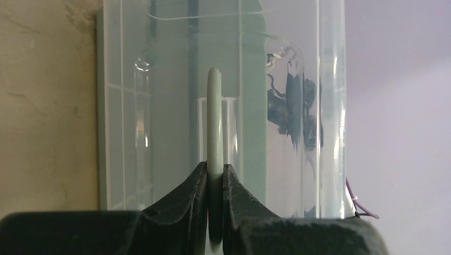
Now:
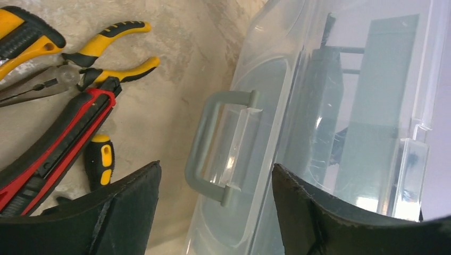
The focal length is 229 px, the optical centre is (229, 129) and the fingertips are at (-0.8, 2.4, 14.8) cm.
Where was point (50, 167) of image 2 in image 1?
out of view
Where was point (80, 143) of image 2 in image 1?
out of view
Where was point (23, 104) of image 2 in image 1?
out of view
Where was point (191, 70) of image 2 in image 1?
[7, 52]
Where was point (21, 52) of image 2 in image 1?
out of view
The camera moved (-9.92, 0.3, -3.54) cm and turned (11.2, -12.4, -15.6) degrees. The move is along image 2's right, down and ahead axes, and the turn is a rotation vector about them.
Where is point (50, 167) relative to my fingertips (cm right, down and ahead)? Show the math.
Same point in image 1: out of view, so can't triangulate
Depth by eye ≈ 18.7 cm
Right of the camera ≈ -14.8 cm
Down from the camera ≈ 3.1 cm
From the fingertips = (right, down, depth) - fingertips = (-14.8, 3.1, 18.7) - (-0.8, 2.4, 14.8) = (-14.0, 0.7, 3.9) cm
Would closing now pinch that exact spot? no
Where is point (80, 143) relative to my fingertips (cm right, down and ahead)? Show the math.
Same point in image 1: out of view, so can't triangulate
Depth by eye ≈ 20.4 cm
Right of the camera = (x - centre x) · depth / focal length = (80 - 229) · 20.4 / 229 = -13.3 cm
Down from the camera = (y - centre y) · depth / focal length = (143 - 129) · 20.4 / 229 = 1.2 cm
From the fingertips = (right, down, depth) - fingertips = (-13.3, 1.2, 20.4) - (-0.8, 2.4, 14.8) = (-12.5, -1.2, 5.6) cm
Would closing now pinch that exact spot? no
